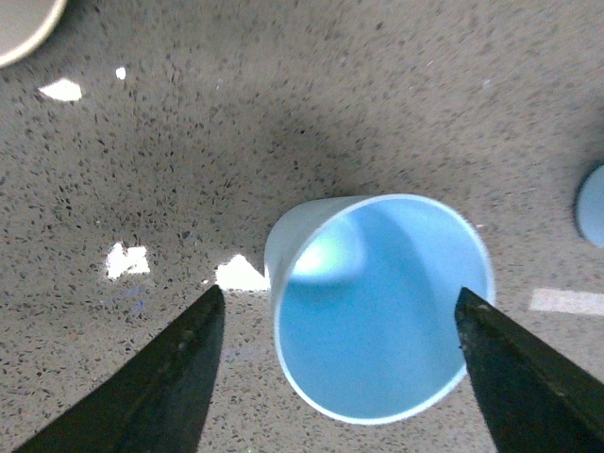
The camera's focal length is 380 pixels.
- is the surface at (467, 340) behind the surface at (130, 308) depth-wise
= no
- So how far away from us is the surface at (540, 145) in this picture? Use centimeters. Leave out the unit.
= 22.6
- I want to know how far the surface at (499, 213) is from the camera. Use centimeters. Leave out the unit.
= 22.4
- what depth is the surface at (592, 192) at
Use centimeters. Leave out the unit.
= 23.1
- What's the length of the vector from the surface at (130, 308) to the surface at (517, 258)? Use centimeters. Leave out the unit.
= 22.3
